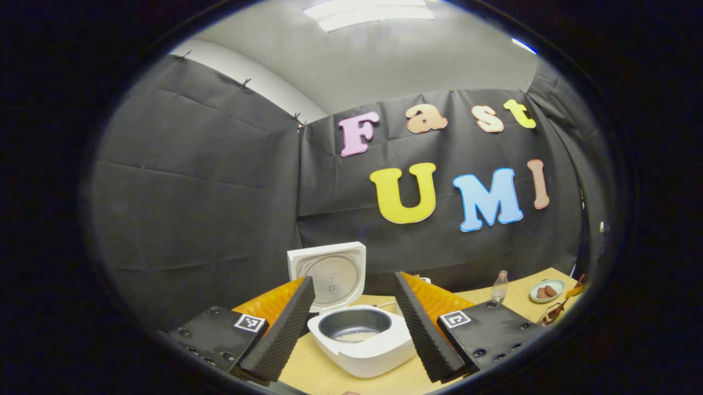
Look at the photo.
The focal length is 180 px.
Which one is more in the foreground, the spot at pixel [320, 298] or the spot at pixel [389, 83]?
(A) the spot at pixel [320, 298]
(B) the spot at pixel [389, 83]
A
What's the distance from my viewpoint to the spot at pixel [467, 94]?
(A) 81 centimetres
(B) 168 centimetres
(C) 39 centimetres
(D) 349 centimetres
A
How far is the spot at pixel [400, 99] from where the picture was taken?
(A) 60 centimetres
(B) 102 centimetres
B
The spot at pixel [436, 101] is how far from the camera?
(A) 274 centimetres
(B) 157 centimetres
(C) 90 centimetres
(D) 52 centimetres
C
